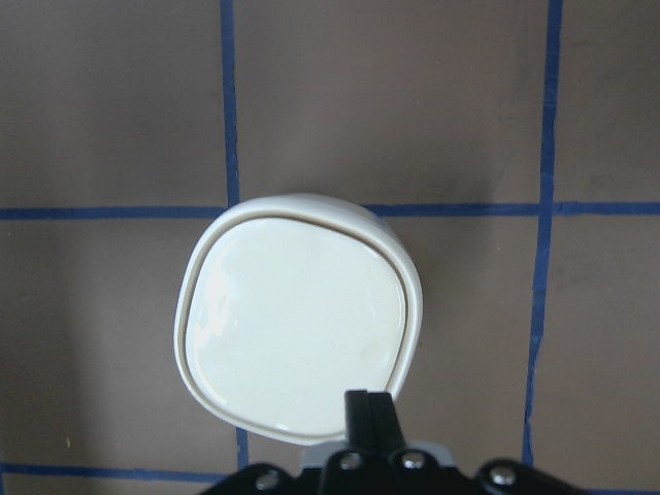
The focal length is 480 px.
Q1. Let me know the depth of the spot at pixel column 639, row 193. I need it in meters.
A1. ~0.359 meters

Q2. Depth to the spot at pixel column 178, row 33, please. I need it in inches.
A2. ~14.3 inches

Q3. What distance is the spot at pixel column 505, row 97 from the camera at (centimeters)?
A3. ~35.5 centimeters

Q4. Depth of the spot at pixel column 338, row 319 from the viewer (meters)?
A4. ~0.248 meters

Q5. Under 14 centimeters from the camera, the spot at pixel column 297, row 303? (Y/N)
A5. N

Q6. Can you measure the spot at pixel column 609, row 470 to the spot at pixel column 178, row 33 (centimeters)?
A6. ~49.7 centimeters

